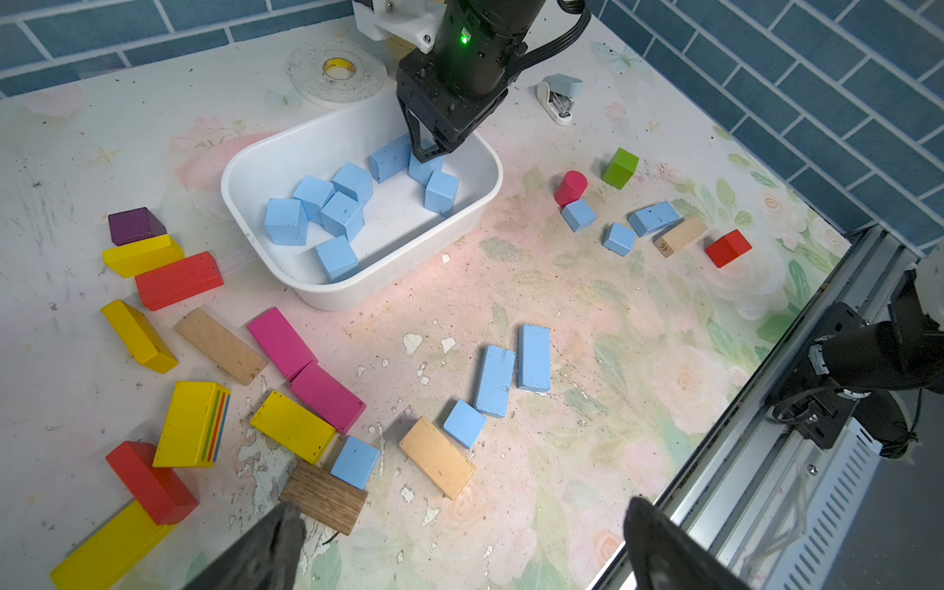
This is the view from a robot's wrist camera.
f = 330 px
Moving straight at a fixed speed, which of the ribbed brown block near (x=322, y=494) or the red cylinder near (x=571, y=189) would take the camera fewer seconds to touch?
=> The ribbed brown block
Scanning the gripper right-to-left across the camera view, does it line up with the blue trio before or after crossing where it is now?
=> Before
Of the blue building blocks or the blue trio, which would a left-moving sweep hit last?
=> The blue building blocks
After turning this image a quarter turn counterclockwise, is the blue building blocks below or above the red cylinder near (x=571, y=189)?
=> Below
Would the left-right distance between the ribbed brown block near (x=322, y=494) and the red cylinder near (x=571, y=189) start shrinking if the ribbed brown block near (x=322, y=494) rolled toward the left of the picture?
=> No
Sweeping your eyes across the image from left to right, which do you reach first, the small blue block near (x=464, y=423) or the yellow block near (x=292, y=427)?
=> The yellow block
